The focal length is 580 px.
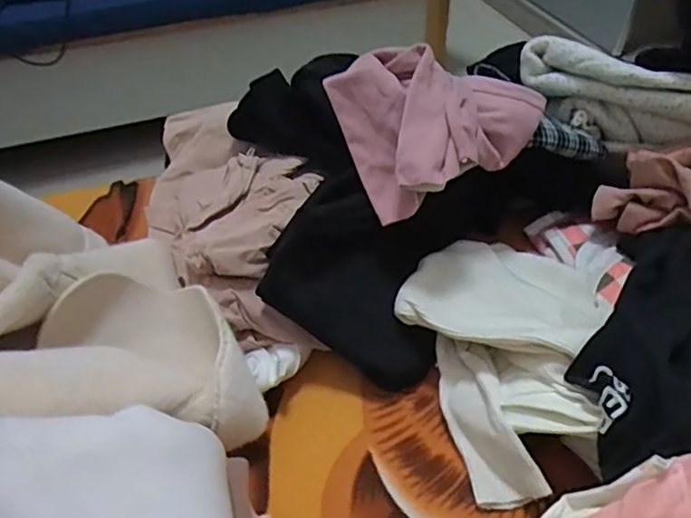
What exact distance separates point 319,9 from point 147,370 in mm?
1426

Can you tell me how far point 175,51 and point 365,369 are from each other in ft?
4.114

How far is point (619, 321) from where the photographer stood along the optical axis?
19.20 inches

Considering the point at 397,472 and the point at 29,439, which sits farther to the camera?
the point at 397,472

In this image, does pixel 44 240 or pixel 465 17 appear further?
pixel 465 17

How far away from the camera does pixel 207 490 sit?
343 mm

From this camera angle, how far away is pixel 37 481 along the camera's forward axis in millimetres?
317

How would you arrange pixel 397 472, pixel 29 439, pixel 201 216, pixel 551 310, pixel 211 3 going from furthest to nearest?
1. pixel 211 3
2. pixel 201 216
3. pixel 551 310
4. pixel 397 472
5. pixel 29 439

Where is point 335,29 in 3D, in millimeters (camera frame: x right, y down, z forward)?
(-29, -677, 1711)

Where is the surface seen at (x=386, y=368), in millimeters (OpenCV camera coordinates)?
(42, 113, 601)

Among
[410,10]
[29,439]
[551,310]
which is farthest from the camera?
[410,10]

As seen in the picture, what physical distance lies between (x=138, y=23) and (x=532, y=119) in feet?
3.783

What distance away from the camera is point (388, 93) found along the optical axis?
0.562 metres

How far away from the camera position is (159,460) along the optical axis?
34.1cm

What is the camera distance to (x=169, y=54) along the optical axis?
5.091 ft

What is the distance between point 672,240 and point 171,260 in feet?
1.800

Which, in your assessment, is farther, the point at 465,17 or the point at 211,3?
the point at 465,17

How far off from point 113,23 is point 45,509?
1306 mm

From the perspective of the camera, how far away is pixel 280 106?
2.499ft

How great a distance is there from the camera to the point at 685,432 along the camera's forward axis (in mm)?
420

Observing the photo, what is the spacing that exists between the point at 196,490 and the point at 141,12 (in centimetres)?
134.7

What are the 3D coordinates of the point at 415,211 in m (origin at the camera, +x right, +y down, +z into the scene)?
(0.068, -0.046, 0.564)

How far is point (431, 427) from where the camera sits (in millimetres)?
563
